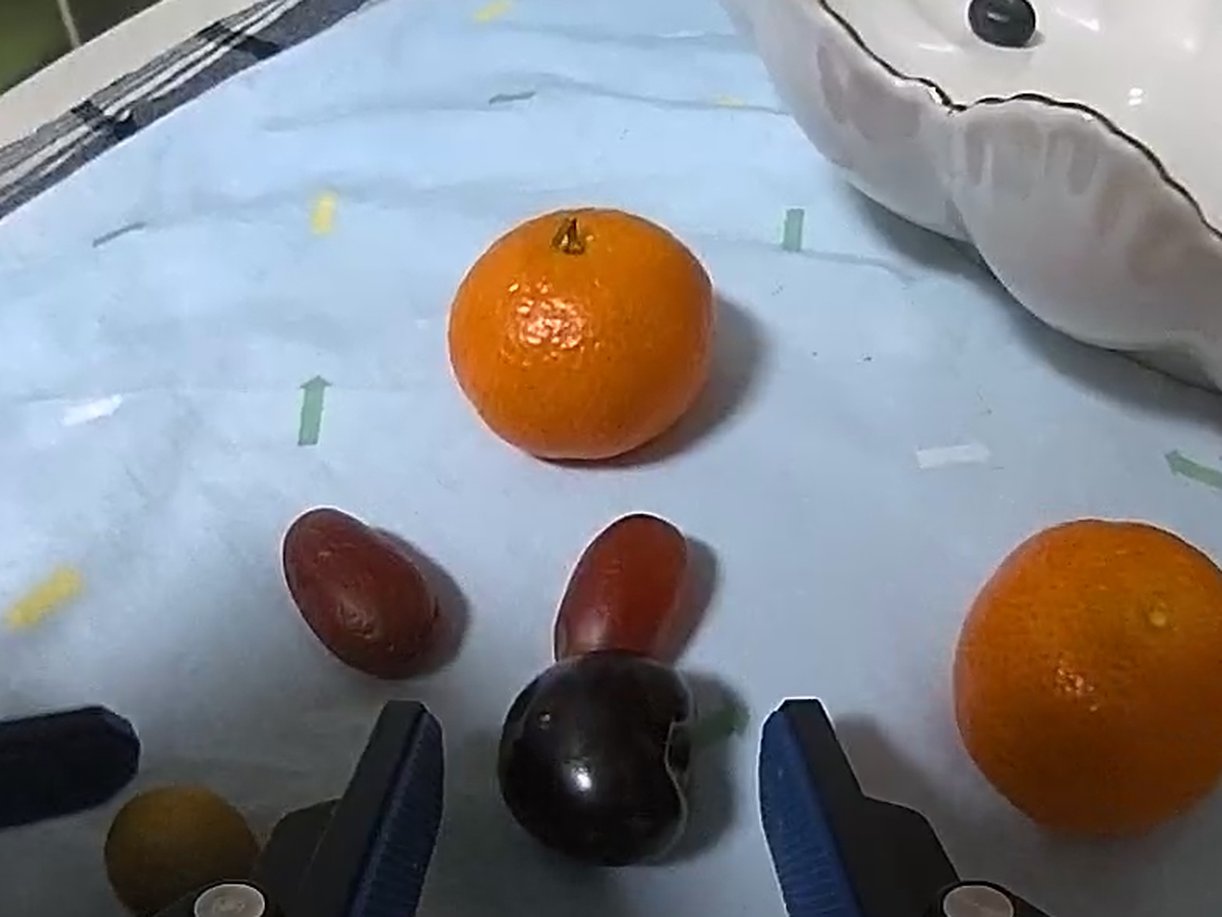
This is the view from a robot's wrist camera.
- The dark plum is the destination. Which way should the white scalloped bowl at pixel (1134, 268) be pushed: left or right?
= left
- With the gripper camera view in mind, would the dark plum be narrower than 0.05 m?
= yes
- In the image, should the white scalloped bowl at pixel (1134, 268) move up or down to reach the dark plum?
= down
